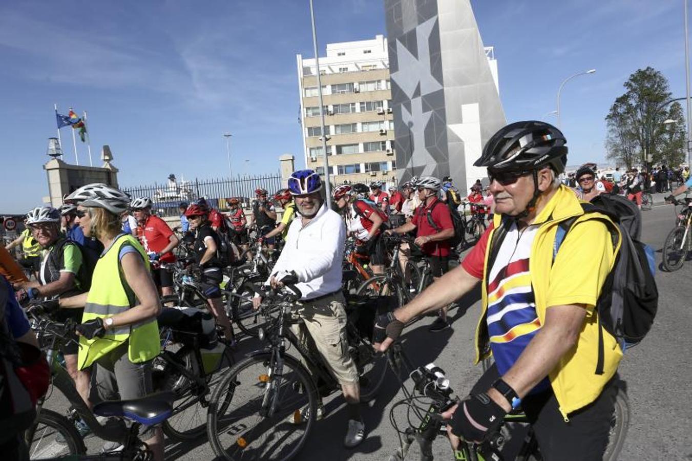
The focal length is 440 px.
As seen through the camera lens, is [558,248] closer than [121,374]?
Yes

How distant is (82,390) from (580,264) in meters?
3.99

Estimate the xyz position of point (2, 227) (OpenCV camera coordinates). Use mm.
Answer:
(-11451, -111, 14578)

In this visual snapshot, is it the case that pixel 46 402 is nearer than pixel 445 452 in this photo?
No

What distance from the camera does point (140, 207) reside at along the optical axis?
24.2ft

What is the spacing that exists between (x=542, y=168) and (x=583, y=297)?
578 millimetres

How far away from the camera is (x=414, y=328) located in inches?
251

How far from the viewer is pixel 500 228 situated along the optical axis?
202cm

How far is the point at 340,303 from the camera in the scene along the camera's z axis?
373cm

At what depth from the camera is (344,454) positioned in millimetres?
3381

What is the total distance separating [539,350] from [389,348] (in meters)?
0.92

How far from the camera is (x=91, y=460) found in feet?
6.79

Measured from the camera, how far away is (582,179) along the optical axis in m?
7.27

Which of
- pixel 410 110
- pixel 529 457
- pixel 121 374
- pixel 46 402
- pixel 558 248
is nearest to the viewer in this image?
pixel 558 248

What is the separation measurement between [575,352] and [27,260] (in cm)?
982

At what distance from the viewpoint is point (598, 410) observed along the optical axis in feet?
5.72

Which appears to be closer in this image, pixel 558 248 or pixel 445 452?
pixel 558 248

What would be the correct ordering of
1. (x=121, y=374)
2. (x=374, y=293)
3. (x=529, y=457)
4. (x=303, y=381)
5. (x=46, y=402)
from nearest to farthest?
(x=529, y=457) < (x=121, y=374) < (x=303, y=381) < (x=46, y=402) < (x=374, y=293)

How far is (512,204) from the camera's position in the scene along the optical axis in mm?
1854

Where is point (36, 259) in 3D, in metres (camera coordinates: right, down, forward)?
(-6.07, 0.57, 8.56)

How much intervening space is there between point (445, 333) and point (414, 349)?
699mm

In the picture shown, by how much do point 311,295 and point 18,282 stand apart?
3.44 meters

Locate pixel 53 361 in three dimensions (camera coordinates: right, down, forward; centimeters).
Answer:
(-214, 96, 319)
